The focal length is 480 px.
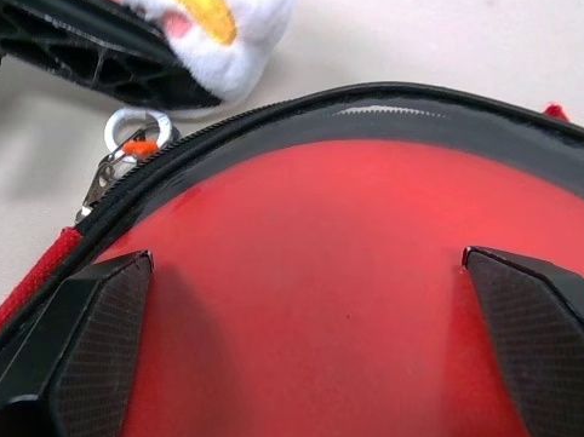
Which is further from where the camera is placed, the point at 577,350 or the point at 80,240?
the point at 80,240

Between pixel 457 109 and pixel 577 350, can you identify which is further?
pixel 457 109

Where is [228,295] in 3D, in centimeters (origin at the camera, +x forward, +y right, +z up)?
(10.2, -1.4, -1.7)

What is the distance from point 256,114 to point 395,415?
79mm

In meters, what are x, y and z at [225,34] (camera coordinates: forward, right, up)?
(0.139, -0.019, 0.054)

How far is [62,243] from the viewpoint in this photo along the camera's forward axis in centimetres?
9.7

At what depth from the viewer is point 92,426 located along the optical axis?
0.217 ft

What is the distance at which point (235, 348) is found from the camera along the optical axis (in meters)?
0.096

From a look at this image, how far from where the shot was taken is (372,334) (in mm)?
100

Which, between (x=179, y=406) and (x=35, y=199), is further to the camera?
(x=35, y=199)

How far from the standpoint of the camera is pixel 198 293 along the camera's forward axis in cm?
10.1

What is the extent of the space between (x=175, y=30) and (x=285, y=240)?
7.1cm

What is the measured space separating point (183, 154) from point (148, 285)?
0.033 meters

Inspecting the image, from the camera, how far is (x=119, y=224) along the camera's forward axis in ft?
0.348

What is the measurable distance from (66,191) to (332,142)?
0.078 metres

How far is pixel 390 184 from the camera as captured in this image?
12.7 cm

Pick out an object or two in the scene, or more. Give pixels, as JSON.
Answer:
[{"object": "metal ring", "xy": [132, 130]}]

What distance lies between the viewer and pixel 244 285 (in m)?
0.104
